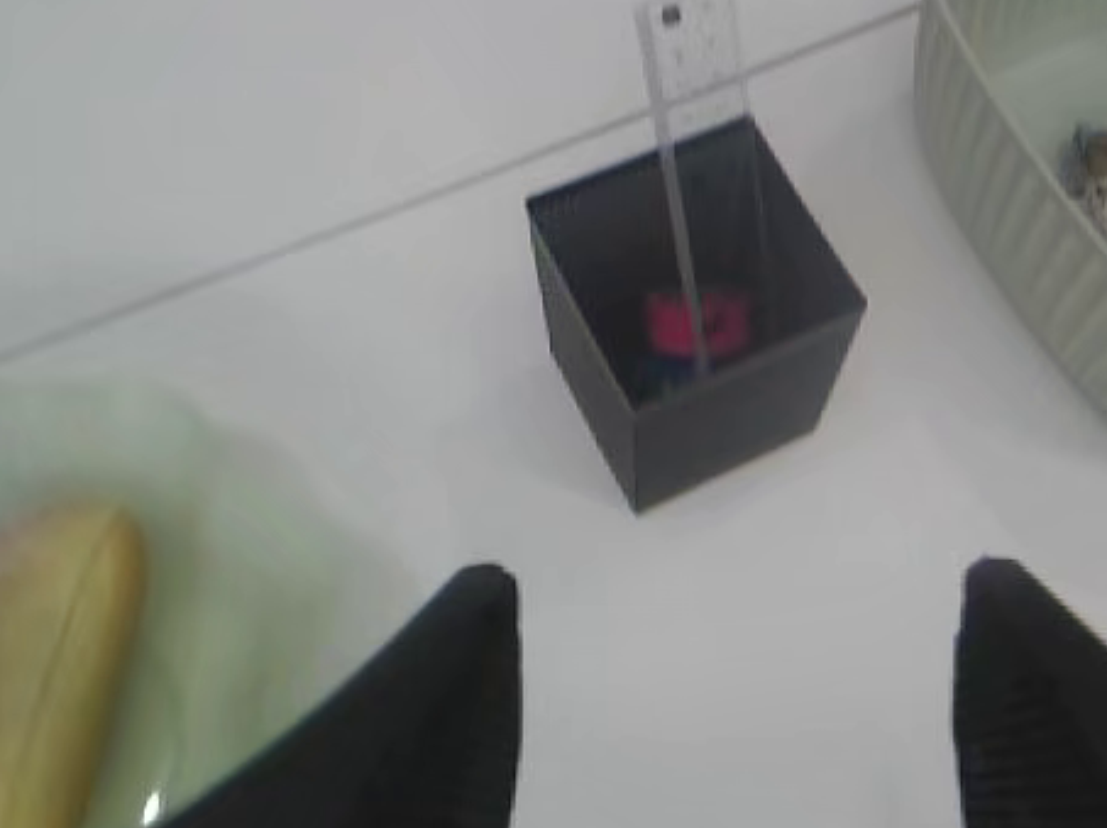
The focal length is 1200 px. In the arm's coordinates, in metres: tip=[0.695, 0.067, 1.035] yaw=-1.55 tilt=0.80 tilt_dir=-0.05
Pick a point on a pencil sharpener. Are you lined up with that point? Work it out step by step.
Pencil sharpener: at (695, 316)
Spot straight below the gripper: (663, 808)
Error right in the picture ≈ 0.004 m
Error up in the picture ≈ 0.137 m
Picture right, in the arm's axes = (cos(yaw), sin(yaw)) = (cos(-1.55), sin(-1.55)) = (0.021, -1.000)
Picture up, in the arm's axes = (-sin(yaw), cos(yaw)) = (1.000, 0.021)
Move = error right * picture right + error up * picture up = 0.004 * (0.021, -1.000) + 0.137 * (1.000, 0.021) = (0.137, -0.001) m
New position = tip + move = (0.695, 0.067) + (0.137, -0.001) = (0.832, 0.066) m
Length of the move = sqrt(0.137^2 + (-0.001)^2) = 0.137 m
Lined up (within 0.02 m)? 0.137 >= 0.02, so no
